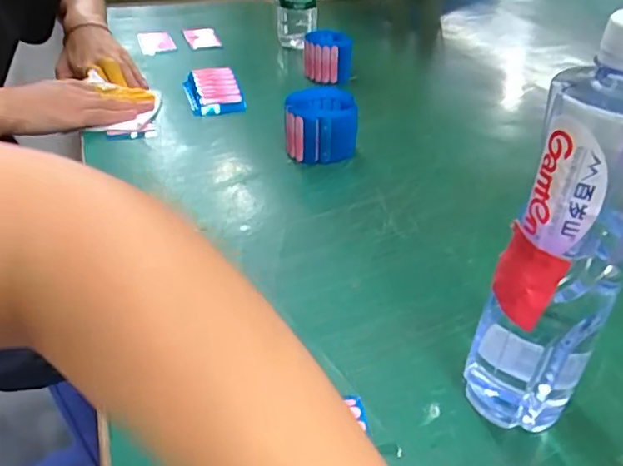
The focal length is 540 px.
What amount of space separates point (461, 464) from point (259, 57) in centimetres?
82.9

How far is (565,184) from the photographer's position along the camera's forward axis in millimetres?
229

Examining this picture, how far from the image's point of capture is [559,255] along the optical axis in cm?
24.7

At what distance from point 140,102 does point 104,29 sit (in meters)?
0.167

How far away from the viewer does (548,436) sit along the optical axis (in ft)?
1.050

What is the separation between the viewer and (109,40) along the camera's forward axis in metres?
0.760

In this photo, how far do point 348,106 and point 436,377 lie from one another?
31.9 centimetres

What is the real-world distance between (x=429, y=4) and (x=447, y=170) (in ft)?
3.096

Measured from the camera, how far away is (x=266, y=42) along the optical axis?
3.248ft

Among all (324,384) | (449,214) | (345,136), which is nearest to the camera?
(324,384)

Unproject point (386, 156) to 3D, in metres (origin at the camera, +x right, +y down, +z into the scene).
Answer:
(0.086, -0.087, 0.611)

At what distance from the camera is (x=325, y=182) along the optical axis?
0.560 meters

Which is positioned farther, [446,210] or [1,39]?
[1,39]

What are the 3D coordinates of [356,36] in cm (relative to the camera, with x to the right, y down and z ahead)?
(10.9, -48.1, 131.0)

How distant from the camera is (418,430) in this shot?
1.052 feet

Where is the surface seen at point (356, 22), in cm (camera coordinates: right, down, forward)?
(10.6, -50.1, 127.8)

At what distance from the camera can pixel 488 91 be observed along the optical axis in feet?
2.647

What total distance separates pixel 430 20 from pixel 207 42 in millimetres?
707

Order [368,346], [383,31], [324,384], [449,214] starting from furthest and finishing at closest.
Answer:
[383,31]
[449,214]
[368,346]
[324,384]

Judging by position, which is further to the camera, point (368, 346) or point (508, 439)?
point (368, 346)

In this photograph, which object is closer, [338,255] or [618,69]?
[618,69]

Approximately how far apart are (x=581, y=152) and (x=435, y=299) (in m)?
0.213

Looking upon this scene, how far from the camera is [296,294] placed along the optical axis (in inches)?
15.80
